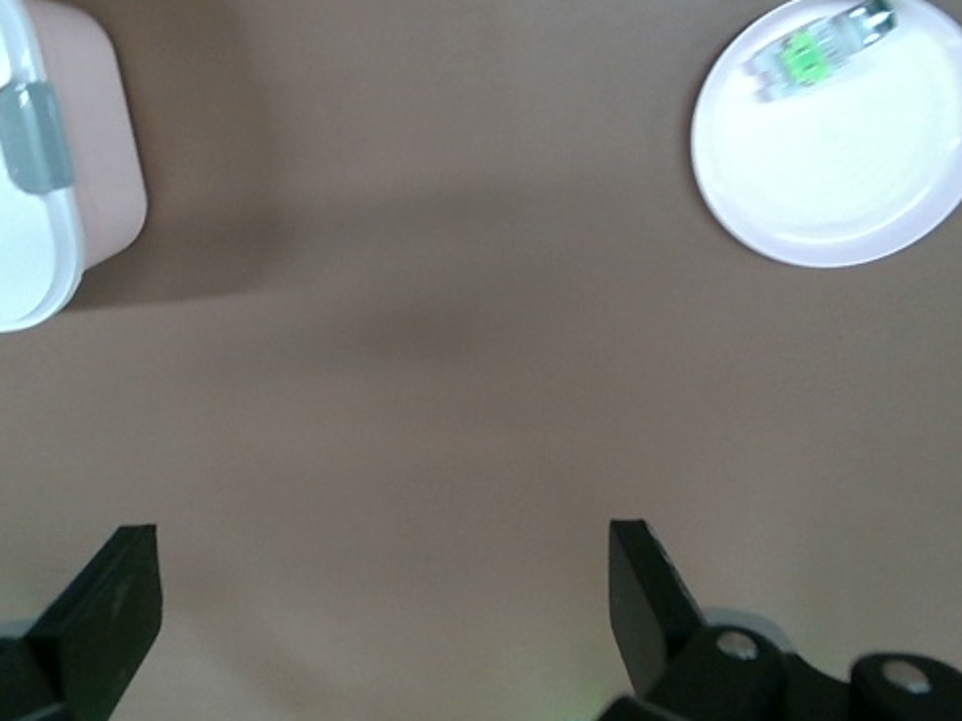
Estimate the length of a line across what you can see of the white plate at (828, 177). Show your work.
Actual size ≈ 18.4 cm
Edge pixels: (782, 6), (902, 247)
Size in pixels = √((902 - 782)² + (247 - 6)²) = 269 px
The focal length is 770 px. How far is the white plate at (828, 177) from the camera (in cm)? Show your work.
Depth = focal length · actual size / size in pixels = 770 · 18.4 / 269 = 52.7 cm
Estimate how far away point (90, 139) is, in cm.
52.7
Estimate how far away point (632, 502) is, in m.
0.613
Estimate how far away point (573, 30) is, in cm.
53.7
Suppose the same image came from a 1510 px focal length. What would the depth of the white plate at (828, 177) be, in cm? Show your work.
Depth = focal length · actual size / size in pixels = 1510 · 18.4 / 269 = 103.3 cm
